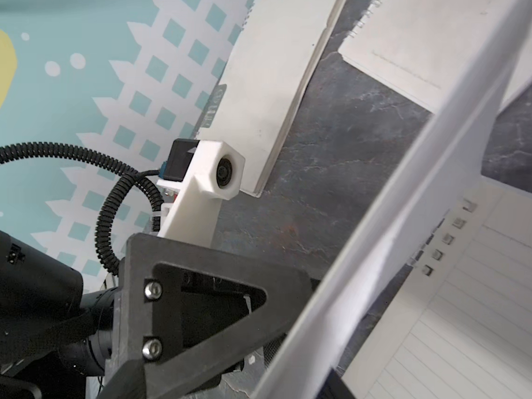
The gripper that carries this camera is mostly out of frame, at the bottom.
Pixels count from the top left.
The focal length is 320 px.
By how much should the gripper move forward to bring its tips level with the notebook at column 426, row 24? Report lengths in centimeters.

Approx. 21.6 centimeters.

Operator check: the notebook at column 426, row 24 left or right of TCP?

Right.

